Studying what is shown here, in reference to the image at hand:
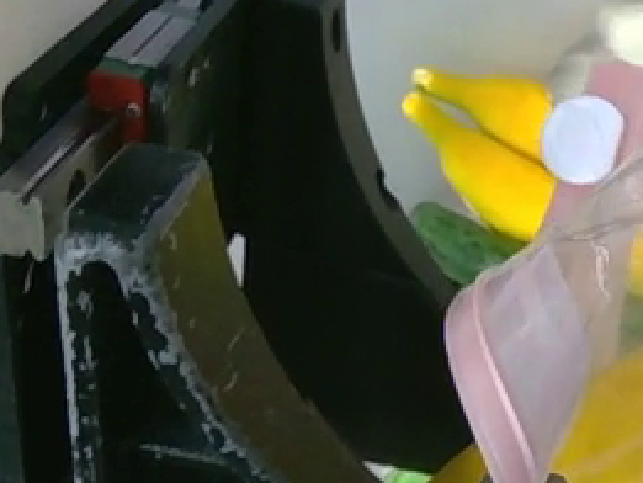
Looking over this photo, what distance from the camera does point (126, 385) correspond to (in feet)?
0.473

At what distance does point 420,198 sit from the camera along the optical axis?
529 millimetres

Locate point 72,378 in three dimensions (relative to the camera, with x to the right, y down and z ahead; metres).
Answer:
(-0.029, 0.017, 0.137)

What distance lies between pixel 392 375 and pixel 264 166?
0.163 ft

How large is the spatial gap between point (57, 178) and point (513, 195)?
32.0 centimetres

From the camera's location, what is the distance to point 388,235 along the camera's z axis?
0.667 feet

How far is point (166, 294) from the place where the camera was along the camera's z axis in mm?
128

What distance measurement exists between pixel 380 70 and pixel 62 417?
346mm

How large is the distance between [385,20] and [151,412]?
34.3 centimetres

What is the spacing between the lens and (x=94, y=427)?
141 millimetres

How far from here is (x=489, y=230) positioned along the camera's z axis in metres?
0.459

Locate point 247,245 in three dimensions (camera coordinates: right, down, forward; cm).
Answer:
(-1.3, 0.1, 21.1)

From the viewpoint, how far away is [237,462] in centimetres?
14.0

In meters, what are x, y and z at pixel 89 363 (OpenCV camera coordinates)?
(-0.027, 0.015, 0.135)

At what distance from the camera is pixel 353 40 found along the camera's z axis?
1.555 ft

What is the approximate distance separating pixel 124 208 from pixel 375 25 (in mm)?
353

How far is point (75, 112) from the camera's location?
15.5 cm
